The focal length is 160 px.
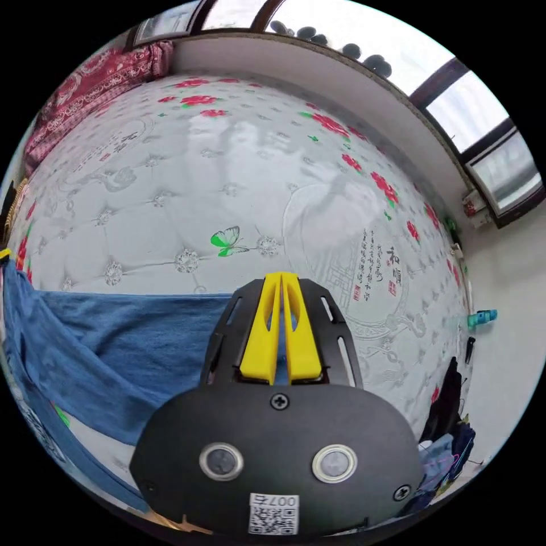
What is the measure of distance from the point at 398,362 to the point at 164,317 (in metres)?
0.36

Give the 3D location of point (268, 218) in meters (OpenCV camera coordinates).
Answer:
(-0.008, -0.080, 0.202)

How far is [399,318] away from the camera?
0.24m

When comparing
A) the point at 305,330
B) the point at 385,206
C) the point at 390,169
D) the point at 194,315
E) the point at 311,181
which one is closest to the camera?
the point at 305,330

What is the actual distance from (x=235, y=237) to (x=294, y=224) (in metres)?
0.08

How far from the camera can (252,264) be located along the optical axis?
18.0 centimetres

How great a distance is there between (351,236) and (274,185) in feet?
0.49

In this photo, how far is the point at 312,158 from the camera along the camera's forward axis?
0.27 meters

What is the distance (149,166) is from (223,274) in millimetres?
225

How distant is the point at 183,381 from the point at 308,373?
135 mm

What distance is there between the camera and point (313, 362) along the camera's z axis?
0.06 m

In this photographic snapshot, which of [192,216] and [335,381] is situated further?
[192,216]

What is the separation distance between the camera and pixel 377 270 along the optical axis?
243 mm

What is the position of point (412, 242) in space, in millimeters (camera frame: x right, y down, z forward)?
(372, -96, 323)

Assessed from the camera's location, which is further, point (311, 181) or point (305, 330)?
point (311, 181)

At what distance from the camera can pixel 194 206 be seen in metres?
0.17

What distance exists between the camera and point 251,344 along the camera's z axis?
0.07 m

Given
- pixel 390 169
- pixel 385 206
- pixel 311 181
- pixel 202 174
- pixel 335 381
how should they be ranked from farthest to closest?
pixel 390 169 > pixel 385 206 > pixel 311 181 > pixel 202 174 > pixel 335 381

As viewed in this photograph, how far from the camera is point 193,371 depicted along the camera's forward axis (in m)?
0.13

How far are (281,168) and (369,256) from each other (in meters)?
0.22

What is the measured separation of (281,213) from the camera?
210 mm

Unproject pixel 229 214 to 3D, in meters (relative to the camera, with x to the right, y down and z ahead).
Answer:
(-0.056, -0.081, 0.187)

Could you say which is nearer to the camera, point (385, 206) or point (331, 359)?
point (331, 359)
